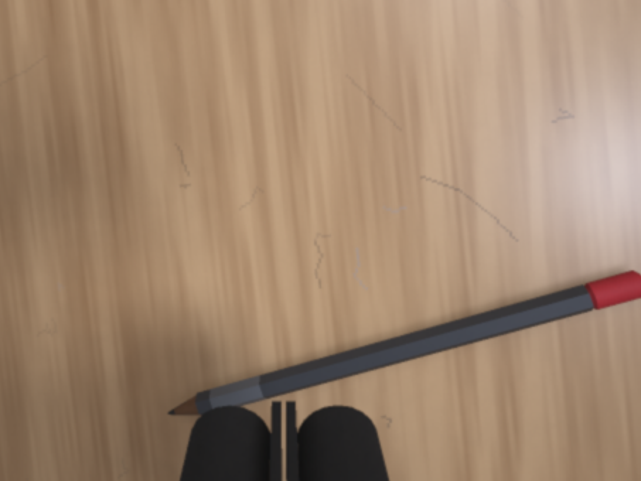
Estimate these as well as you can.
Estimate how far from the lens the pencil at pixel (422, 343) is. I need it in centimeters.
16.1 cm
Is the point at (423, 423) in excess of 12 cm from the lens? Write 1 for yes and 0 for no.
1
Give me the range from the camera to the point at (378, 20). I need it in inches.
6.3 in
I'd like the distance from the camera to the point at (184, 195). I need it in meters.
0.170 m
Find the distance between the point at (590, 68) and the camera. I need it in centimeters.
15.5 cm
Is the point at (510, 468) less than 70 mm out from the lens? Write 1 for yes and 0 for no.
0
